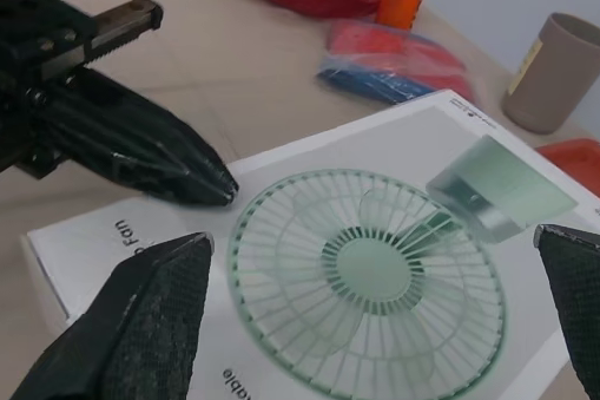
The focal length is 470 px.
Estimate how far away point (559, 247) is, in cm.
9.3
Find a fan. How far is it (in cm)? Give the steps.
Position in the image: (364, 288)
Endpoints: (236, 224), (497, 355)
Apparent size = sqrt((497 - 236)**2 + (355 - 224)**2) = 292 px
Real size ~ 10.8 cm
Depth = focal length * real size / apparent size = 470 * 10.8 / 292 = 17.4 cm
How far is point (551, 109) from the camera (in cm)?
44.6
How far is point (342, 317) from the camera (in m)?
0.162
